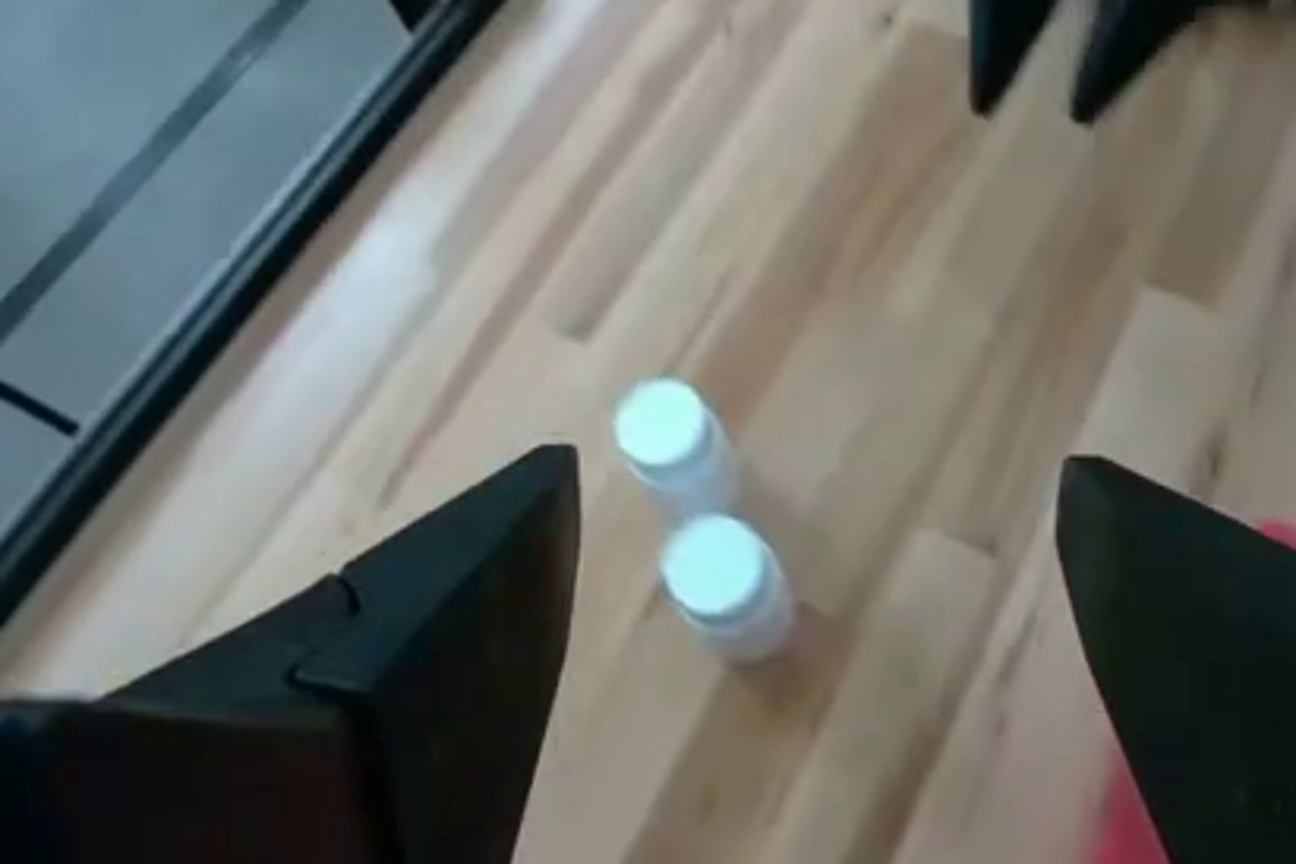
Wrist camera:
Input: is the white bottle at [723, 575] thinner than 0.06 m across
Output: Yes.
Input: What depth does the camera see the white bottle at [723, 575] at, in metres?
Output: 0.358 m.
